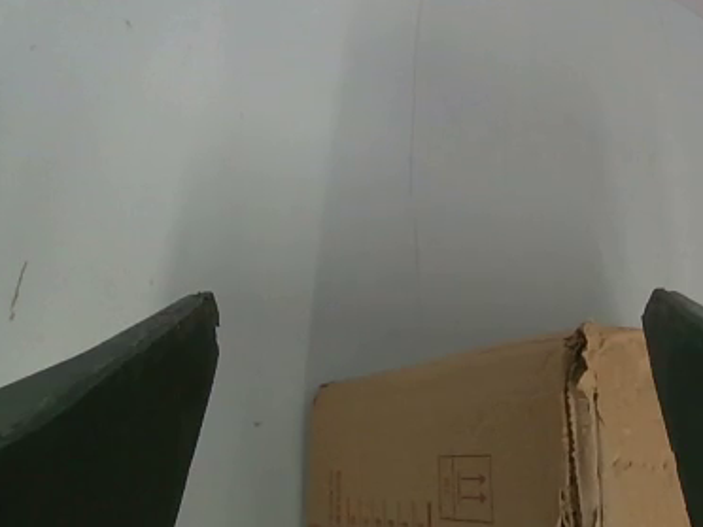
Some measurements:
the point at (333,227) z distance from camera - 41.3 cm
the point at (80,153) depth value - 35.9 cm
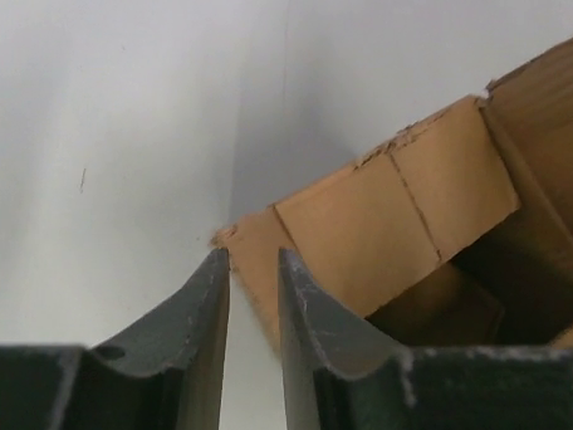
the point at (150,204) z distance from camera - 45.0 cm
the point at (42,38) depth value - 44.9 cm
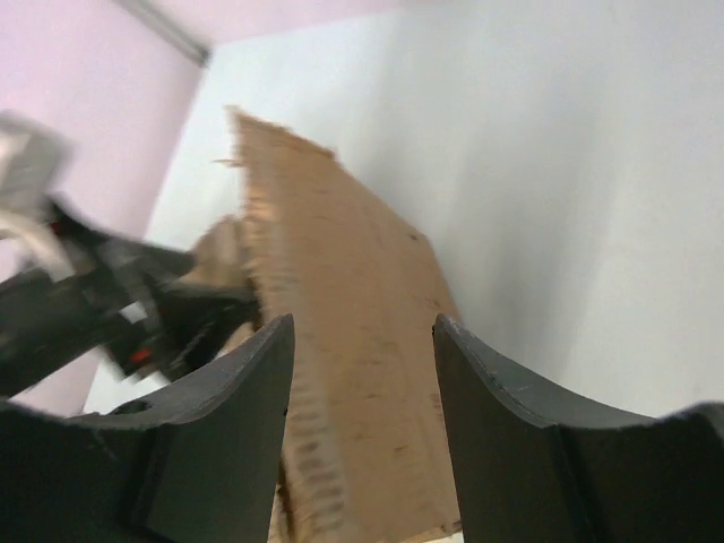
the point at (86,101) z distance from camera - 70.8 cm
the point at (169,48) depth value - 80.1 cm
